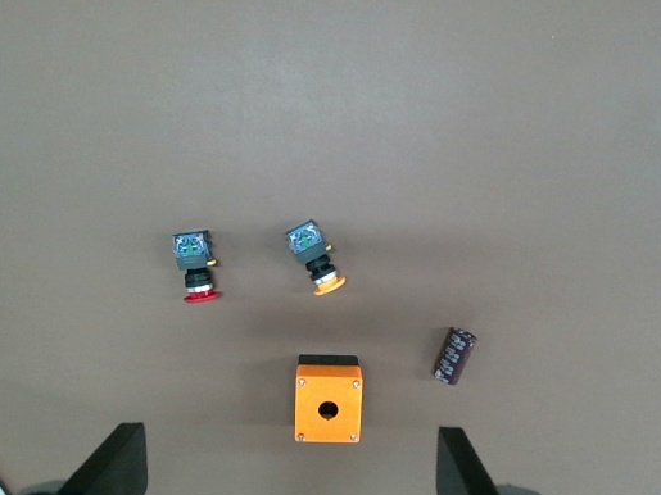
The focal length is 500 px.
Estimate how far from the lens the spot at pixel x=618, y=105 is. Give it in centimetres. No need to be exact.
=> The depth is 55 centimetres.
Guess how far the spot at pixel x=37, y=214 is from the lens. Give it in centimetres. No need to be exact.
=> It's roughly 55 centimetres from the lens.
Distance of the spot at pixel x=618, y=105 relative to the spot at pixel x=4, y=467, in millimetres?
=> Around 848 millimetres, point to point.
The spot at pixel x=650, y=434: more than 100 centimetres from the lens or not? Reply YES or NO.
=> NO.
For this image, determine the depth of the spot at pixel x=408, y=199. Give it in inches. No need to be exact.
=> The depth is 22 inches.
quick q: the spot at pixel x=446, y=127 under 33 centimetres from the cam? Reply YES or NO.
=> NO.
